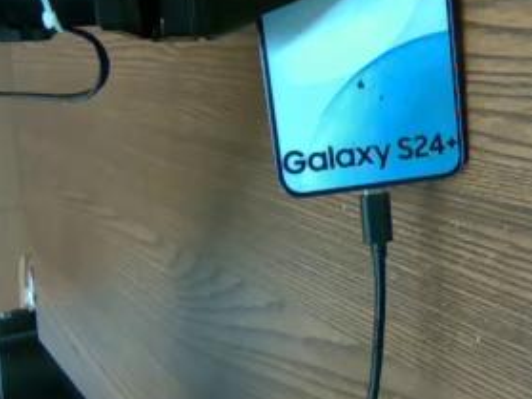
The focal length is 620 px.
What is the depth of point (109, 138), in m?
0.567
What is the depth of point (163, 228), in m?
0.501
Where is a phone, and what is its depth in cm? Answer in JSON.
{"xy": [359, 42], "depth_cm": 24.6}
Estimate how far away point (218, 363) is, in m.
0.456
